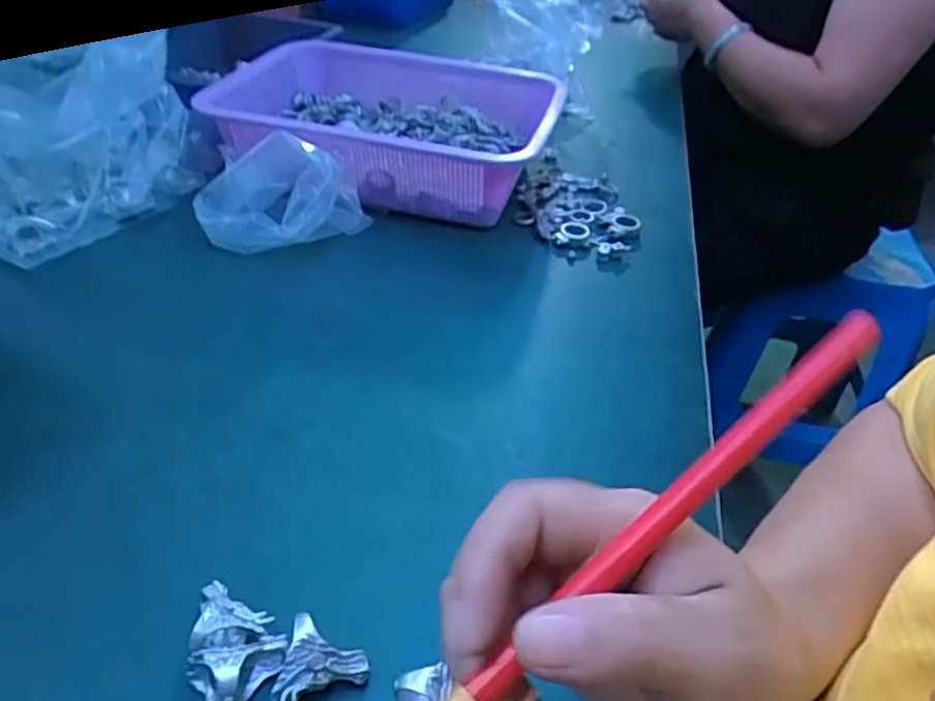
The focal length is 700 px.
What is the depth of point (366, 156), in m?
0.59
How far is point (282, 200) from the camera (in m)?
0.52
